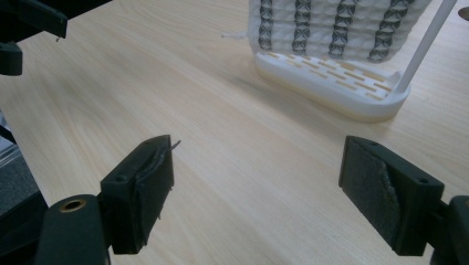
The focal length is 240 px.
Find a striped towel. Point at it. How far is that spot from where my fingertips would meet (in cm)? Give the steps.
Where the fingertips would meet: pixel (253, 146), depth ≈ 11.2 cm
Striped towel: pixel (341, 30), depth ≈ 20.2 cm
Ahead = object depth - fingertip depth = 20.2 - 11.2 = 9.0 cm
Right of the fingertips ≈ 8.2 cm
Down from the fingertips ≈ -9.3 cm
Total distance = √(ahead² + right² + down²) = √(9.0² + 8.2² + (-9.3)²) = 15.3 cm
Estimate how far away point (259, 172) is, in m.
0.209
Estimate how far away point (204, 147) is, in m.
0.234
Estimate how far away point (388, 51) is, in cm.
20.3
